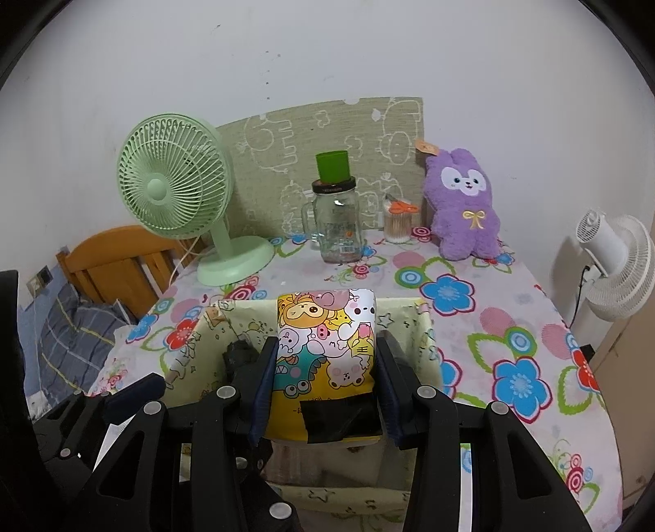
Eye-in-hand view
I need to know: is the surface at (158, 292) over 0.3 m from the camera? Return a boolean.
True
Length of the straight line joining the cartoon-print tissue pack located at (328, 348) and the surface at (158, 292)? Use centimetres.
87.3 cm.
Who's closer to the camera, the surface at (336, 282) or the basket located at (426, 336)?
The basket located at (426, 336).
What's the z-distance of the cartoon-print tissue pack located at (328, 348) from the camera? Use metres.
0.106 m.
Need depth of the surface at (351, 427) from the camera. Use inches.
3.4 in.
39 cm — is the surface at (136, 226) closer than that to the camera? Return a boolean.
False
